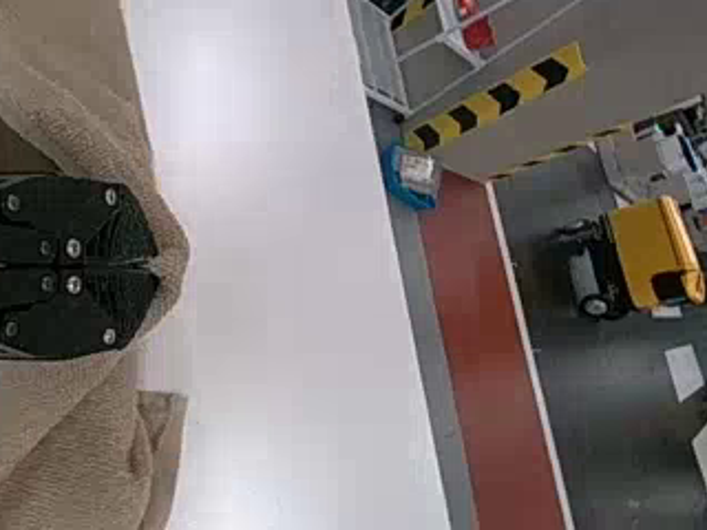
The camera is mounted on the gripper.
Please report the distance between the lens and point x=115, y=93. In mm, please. 287
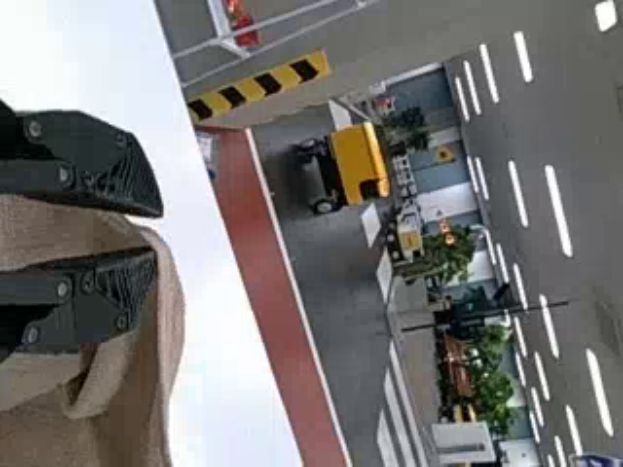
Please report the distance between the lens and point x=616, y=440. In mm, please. 5795
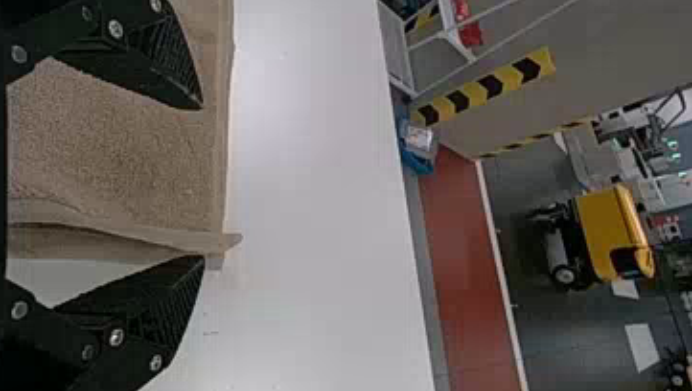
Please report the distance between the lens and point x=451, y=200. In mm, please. 2528
